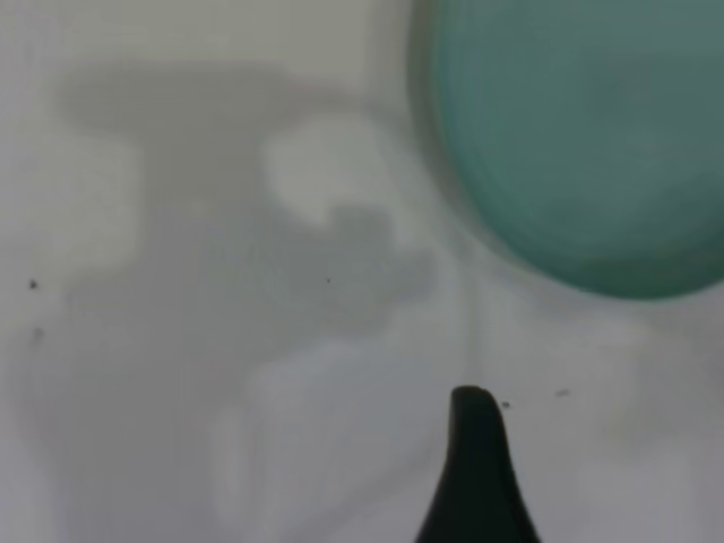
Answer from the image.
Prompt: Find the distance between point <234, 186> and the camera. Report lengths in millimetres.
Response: 290 millimetres

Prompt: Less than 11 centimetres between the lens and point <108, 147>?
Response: no

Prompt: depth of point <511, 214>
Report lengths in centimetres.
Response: 31.4 centimetres

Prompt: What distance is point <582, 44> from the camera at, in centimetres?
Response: 30.8 centimetres

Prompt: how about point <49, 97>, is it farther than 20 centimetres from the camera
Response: yes

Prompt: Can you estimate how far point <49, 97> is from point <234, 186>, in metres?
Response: 0.077 metres

